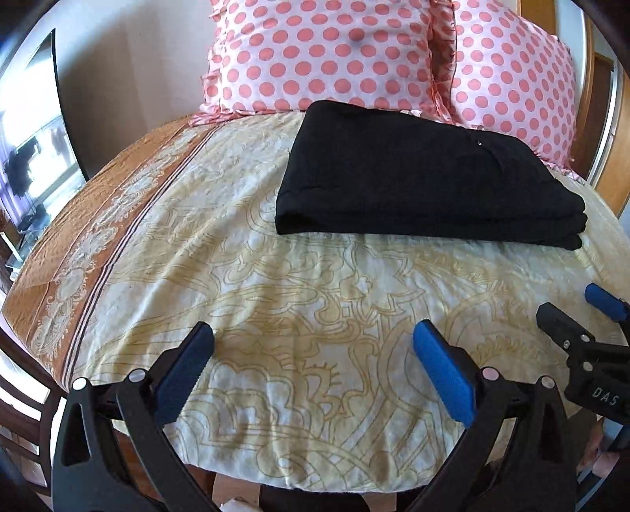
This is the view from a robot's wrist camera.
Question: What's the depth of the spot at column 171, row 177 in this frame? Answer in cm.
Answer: 23.3 cm

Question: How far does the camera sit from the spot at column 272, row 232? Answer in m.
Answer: 0.169 m

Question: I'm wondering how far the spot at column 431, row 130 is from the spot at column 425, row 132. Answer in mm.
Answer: 14 mm

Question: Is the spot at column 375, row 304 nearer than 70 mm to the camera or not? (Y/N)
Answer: N

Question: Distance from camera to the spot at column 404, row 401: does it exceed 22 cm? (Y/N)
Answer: N

